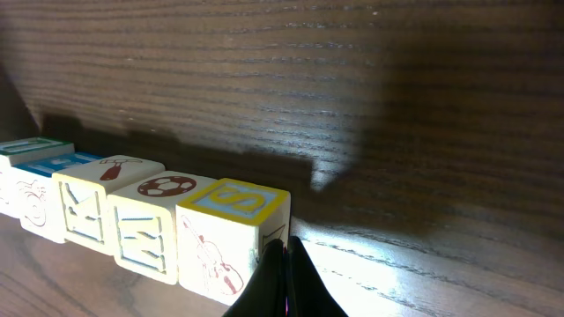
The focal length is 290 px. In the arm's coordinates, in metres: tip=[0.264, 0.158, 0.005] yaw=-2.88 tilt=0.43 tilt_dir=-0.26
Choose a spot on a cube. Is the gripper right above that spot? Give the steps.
Cube: at (233, 216)
Where the gripper would land: (295, 238)
Gap right in the image ≈ -0.009 m
Gap up in the image ≈ 0.019 m
Image right, in the arm's axes = (cos(yaw), sin(yaw)) = (cos(-2.88), sin(-2.88)) = (-0.966, -0.259)
Image up, in the arm's axes = (-sin(yaw), cos(yaw)) = (0.259, -0.966)
Move = gap right * image right + gap up * image up = -0.009 * (-0.966, -0.259) + 0.019 * (0.259, -0.966) = (0.014, -0.016) m
Goal = tip + move = (0.264, 0.158) + (0.014, -0.016) = (0.278, 0.142) m
Length of the move = sqrt(0.014^2 + (-0.016)^2) = 0.021 m
Lined up (within 0.02 m)? 0.021 >= 0.02, so no
